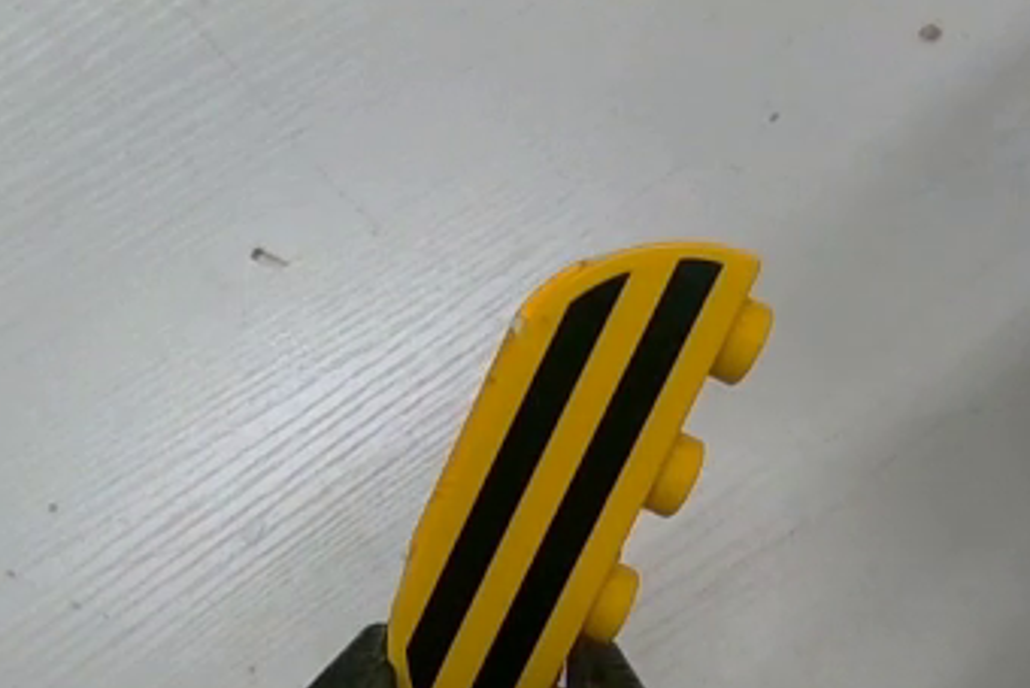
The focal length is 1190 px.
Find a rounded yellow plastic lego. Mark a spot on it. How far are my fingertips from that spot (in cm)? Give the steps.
Where the fingertips would meet: at (491, 660), depth: about 14.9 cm
Rounded yellow plastic lego: at (574, 447), depth: about 12.2 cm
Ahead = object depth - fingertip depth = 12.2 - 14.9 = -2.7 cm
Right of the fingertips: about 0.9 cm
Down from the fingertips: about -2.5 cm
Total distance = sqrt(ahead^2 + right^2 + down^2) = sqrt((-2.7)^2 + 0.9^2 + (-2.5)^2) = 3.8 cm
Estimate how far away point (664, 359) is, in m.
0.120
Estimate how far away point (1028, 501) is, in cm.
34.2
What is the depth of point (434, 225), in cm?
33.4
